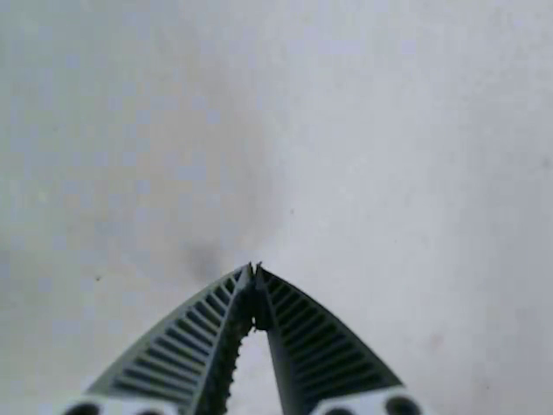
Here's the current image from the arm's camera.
Query: Camera-to-bare white worktop at column 390, row 129 range, in cm?
Result: 13.4
Query: Say whether the spot at pixel column 530, row 329 sits closer to the lens than the spot at pixel column 257, row 38 does. (Y/N)
Result: N.
Query: what's the real distance the spot at pixel column 404, row 391 to the bare white worktop at column 390, row 129
(Unit: cm)
Result: 8.4
Query: Which is closest to the camera between the spot at pixel column 404, row 391 and the spot at pixel column 30, row 138?
Result: spot at pixel column 404, row 391
